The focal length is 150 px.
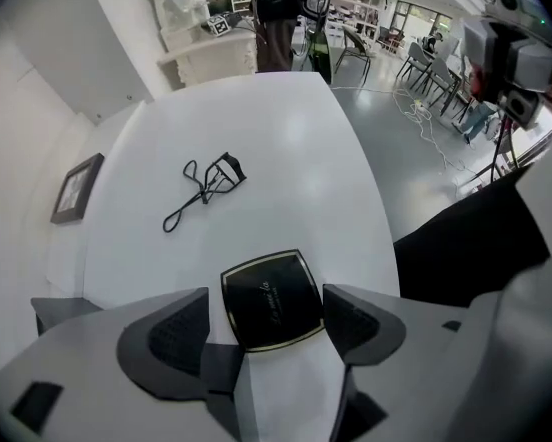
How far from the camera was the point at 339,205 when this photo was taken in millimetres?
139

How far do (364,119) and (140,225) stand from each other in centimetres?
191.2

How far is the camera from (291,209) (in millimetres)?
138

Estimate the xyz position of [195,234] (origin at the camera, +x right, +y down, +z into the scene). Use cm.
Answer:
(-7.5, 1.3, 13.1)

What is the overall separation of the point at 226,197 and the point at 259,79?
256 mm

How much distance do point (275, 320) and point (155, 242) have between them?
13.4 centimetres

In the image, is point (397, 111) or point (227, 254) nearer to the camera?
point (227, 254)

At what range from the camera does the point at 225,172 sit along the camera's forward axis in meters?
0.151

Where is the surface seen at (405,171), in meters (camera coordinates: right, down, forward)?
(1.187, -0.437, 1.101)

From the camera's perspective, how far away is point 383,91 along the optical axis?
59.45 inches

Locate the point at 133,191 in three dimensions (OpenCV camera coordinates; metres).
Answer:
(-0.181, -0.036, 0.146)

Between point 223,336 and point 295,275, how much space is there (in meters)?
0.081

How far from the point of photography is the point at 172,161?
0.518ft

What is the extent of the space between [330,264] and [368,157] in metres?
1.388

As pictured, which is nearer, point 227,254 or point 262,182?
point 227,254

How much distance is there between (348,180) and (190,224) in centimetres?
16.7

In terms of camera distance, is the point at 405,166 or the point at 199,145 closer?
the point at 199,145

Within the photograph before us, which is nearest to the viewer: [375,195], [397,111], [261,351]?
[261,351]

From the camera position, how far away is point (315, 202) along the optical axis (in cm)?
14.0

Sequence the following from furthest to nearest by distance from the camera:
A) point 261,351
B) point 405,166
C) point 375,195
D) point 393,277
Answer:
point 405,166, point 375,195, point 393,277, point 261,351

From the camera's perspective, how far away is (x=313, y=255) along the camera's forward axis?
126mm

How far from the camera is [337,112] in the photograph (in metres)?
0.184

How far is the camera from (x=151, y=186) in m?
0.147
